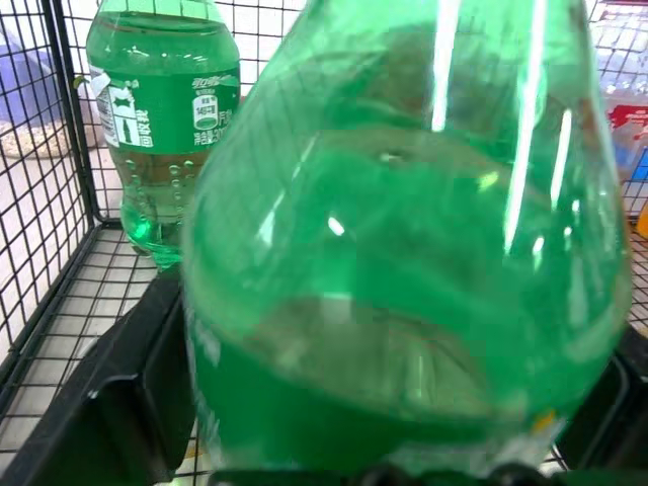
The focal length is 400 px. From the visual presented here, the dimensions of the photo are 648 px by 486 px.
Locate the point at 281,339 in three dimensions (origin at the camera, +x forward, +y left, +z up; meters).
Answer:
(0.053, 0.006, -0.013)

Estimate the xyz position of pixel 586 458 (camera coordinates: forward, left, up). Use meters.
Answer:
(0.069, -0.046, -0.038)

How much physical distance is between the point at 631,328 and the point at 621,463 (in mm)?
25

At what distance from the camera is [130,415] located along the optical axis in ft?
0.199

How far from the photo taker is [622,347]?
64mm

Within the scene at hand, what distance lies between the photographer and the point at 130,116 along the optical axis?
160 millimetres

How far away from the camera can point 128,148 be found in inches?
6.61

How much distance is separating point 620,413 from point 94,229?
0.977 ft

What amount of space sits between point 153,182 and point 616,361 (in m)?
0.175

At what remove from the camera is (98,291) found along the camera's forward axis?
0.229 m

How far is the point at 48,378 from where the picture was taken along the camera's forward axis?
0.180 m

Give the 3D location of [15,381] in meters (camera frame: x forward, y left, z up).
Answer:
(0.177, 0.138, -0.061)

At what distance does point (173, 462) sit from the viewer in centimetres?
6.9

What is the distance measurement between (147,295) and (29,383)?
0.157 m

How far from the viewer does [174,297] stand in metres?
0.069

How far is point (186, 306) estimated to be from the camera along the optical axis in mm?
66

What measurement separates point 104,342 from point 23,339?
17.7cm

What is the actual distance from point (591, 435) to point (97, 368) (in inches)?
3.18
